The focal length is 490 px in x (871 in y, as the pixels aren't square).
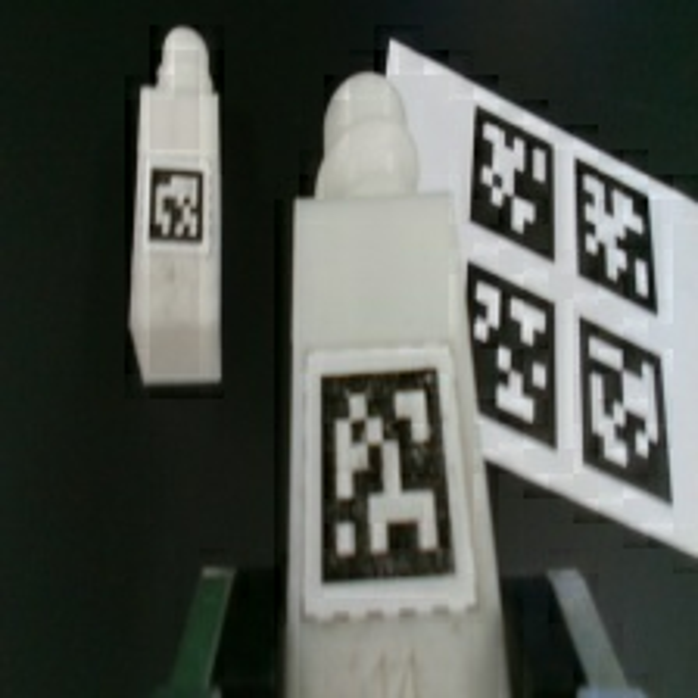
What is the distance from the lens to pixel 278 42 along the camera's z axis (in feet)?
0.870

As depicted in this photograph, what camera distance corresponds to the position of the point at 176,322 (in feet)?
0.594

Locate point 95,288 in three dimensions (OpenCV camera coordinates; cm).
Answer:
(-10.9, -1.3, 20.9)

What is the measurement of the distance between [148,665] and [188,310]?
0.073m

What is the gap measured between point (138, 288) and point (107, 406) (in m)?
0.035

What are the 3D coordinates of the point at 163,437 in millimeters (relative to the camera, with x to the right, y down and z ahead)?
(-77, 21, 199)

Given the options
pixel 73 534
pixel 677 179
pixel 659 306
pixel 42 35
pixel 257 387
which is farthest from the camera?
pixel 677 179

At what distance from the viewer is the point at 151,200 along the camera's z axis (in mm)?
191

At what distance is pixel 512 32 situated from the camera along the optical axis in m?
0.306

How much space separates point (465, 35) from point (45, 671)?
10.75 inches

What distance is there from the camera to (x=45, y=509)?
7.21 inches

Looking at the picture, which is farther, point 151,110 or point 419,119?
point 419,119

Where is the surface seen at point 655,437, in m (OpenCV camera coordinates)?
(0.152, 0.027, 0.249)

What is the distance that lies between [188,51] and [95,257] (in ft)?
0.213

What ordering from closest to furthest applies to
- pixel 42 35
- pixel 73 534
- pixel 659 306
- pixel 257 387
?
pixel 73 534 < pixel 257 387 < pixel 42 35 < pixel 659 306

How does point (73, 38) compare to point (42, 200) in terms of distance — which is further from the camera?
point (73, 38)

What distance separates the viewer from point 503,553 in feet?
0.709

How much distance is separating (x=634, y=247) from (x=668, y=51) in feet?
0.374

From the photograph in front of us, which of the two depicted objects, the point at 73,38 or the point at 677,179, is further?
the point at 677,179

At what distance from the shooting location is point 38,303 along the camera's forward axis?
202 millimetres

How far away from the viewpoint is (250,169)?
0.788 ft

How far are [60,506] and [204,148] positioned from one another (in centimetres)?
9.5

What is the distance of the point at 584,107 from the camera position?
30.3 centimetres
